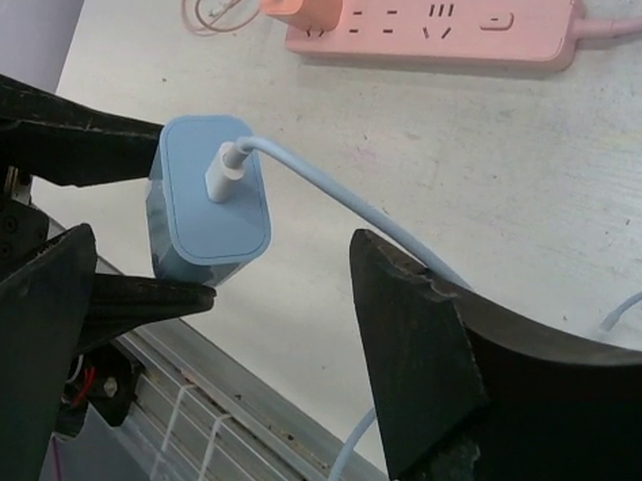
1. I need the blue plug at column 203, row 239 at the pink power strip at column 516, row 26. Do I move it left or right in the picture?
right
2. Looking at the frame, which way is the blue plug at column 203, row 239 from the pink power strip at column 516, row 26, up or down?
down
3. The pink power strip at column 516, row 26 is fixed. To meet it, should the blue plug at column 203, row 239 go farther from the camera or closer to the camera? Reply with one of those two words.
farther
